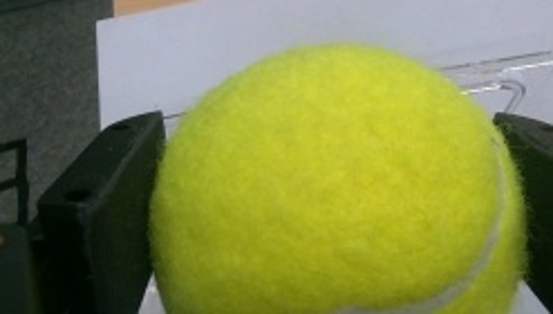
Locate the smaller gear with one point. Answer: I don't see any smaller gear in this image.
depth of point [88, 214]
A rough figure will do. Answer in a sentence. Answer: The estimated depth of point [88, 214] from the camera is 7 centimetres.
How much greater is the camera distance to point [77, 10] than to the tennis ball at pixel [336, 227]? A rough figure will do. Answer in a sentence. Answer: Depth-wise, point [77, 10] exceeds the tennis ball at pixel [336, 227] by 109 centimetres.
